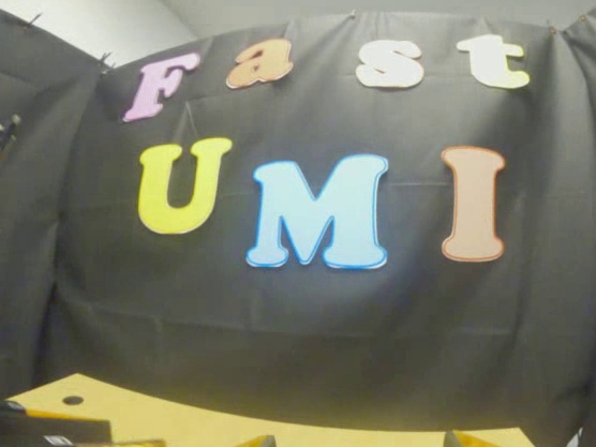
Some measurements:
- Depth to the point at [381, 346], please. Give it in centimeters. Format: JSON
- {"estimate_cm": 74.2}
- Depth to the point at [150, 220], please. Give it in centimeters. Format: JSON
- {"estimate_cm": 103.1}
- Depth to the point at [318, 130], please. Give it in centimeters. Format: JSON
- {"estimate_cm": 94.2}
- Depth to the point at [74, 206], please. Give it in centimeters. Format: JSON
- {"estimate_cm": 119.0}
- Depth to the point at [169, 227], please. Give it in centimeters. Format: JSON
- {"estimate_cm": 99.8}
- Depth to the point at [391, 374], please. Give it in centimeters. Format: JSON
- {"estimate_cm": 72.4}
